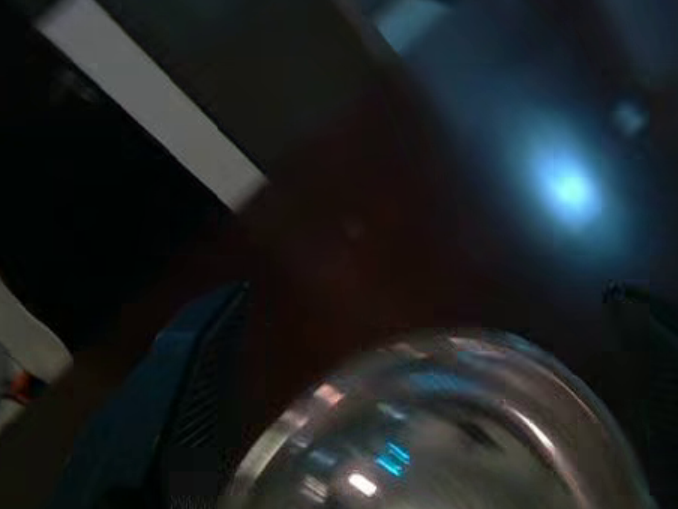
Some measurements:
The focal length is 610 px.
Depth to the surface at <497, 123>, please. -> Approximately 40.3 cm
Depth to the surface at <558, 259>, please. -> Approximately 27.9 cm
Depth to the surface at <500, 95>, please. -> Approximately 42.8 cm
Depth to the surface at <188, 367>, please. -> Approximately 8.5 cm
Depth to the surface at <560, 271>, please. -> Approximately 27.3 cm
